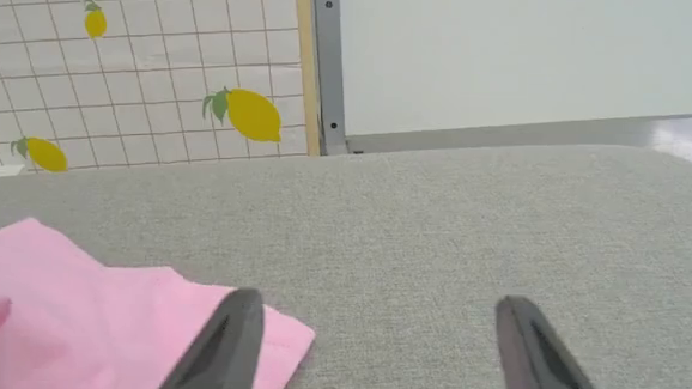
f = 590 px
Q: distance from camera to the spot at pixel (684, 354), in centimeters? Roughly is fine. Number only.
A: 26
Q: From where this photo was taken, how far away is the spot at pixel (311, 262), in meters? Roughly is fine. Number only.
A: 0.33
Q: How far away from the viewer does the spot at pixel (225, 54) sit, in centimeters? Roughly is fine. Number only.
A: 90
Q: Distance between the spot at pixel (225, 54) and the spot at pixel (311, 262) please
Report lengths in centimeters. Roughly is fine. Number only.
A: 64
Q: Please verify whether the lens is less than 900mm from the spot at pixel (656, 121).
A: No.
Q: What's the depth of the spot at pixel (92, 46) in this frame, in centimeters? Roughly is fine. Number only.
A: 88
